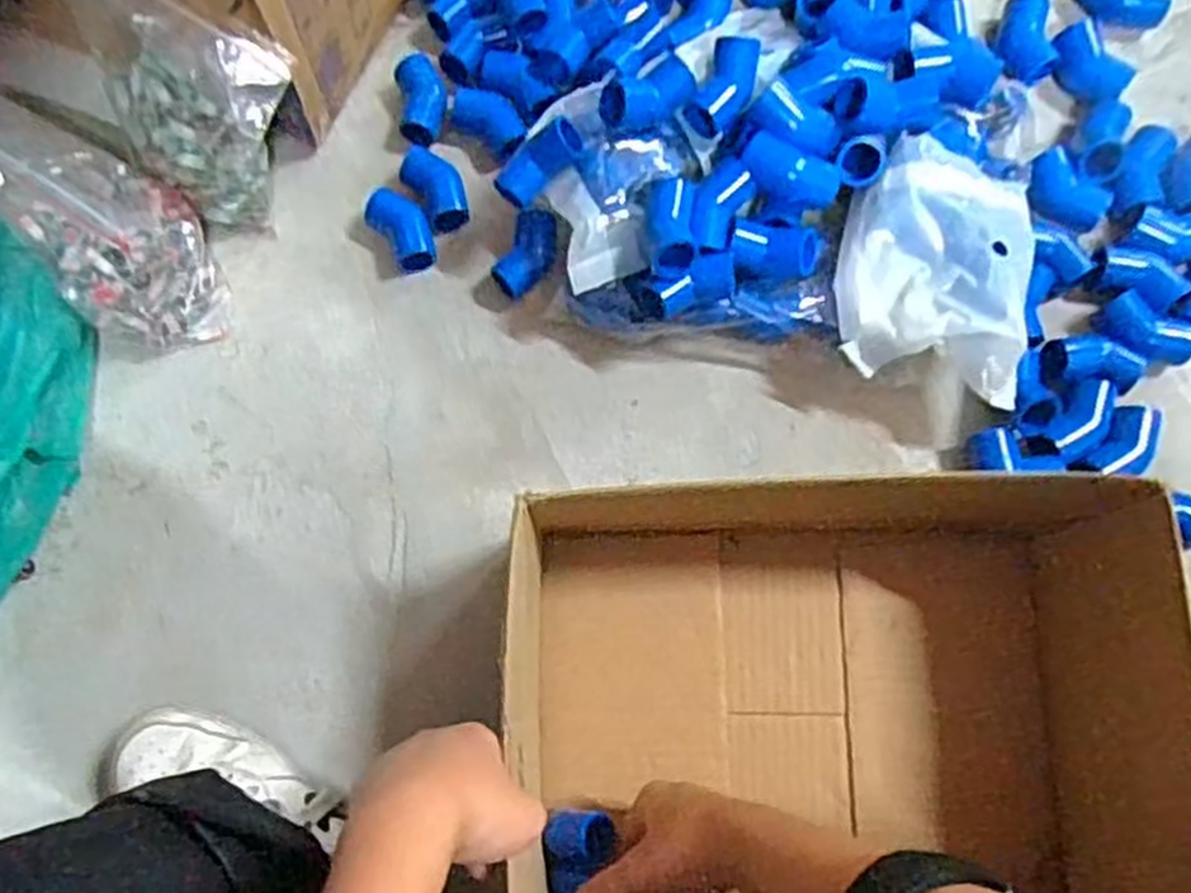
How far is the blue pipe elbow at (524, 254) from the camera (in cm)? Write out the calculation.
Opposite edges: (549, 211), (507, 298)
True size ≈ 6.1 cm
Apparent size = sqrt((549 - 507)^2 + (298 - 211)^2) = 97 px
Focal length ≈ 930 px
Depth = focal length * true size / apparent size = 930 * 6.1 / 97 = 58.5 cm
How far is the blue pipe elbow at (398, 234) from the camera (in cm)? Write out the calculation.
Opposite edges: (374, 191), (430, 268)
True size ≈ 6.0 cm
Apparent size = sqrt((430 - 374)^2 + (268 - 191)^2) = 95 px
Depth = focal length * true size / apparent size = 930 * 6.0 / 95 = 58.7 cm
